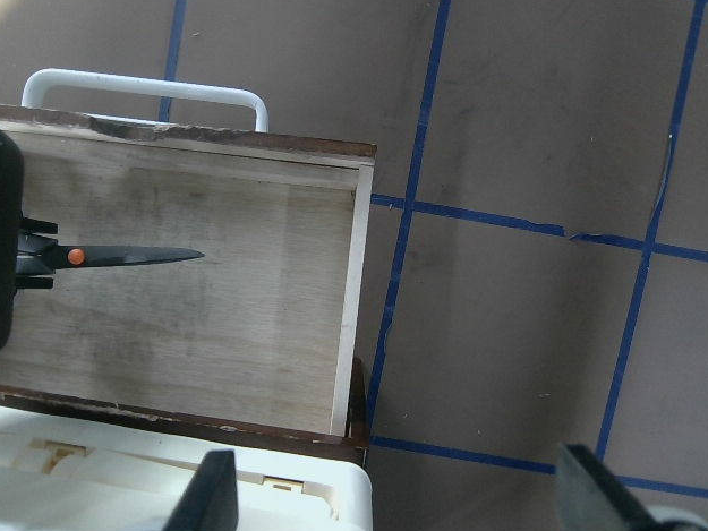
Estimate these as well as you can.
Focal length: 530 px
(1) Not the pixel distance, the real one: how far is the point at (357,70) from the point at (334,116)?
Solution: 4.6 centimetres
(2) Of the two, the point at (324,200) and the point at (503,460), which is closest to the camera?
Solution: The point at (324,200)
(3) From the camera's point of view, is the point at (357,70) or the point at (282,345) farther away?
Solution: The point at (357,70)
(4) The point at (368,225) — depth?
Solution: 50.2 centimetres
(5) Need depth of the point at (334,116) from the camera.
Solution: 49.3 centimetres
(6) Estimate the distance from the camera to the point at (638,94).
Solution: 49.1 centimetres
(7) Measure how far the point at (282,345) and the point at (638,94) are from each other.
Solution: 40.0 centimetres
